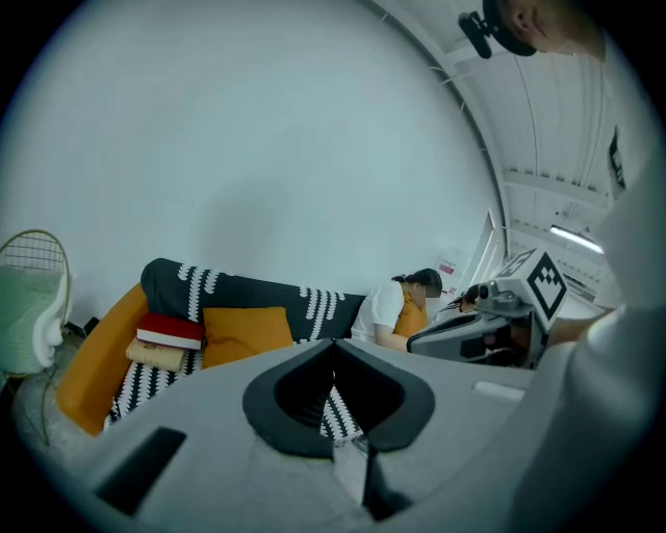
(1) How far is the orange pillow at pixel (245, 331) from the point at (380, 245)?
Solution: 90.0 centimeters
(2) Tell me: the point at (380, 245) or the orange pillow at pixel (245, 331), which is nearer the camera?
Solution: the orange pillow at pixel (245, 331)
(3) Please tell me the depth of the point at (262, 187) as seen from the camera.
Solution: 62.2 centimeters
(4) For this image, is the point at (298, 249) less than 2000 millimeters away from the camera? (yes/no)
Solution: yes
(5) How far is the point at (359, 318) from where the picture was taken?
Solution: 96.1 centimeters
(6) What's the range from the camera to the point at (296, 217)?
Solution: 72.9 centimeters
